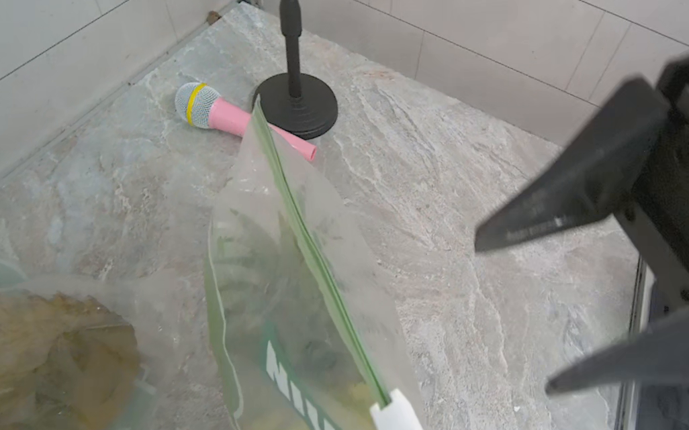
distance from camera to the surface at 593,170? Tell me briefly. The distance from the camera to the surface at 593,170 is 15.8 centimeters.
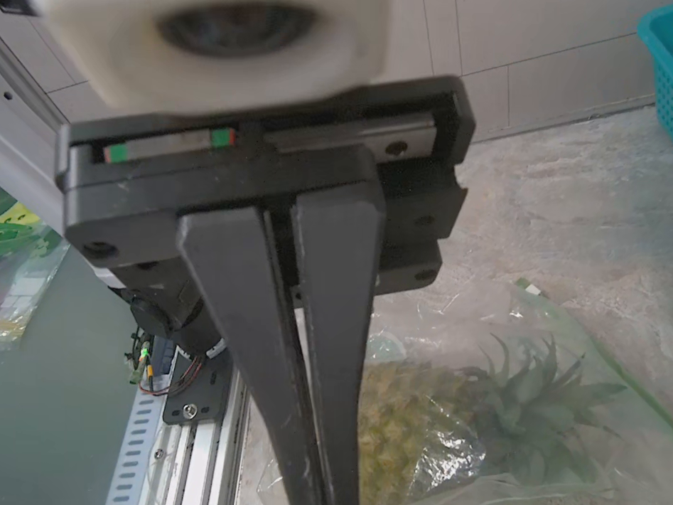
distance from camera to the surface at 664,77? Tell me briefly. The distance from the camera to the surface at 664,77 is 50.4 centimeters.
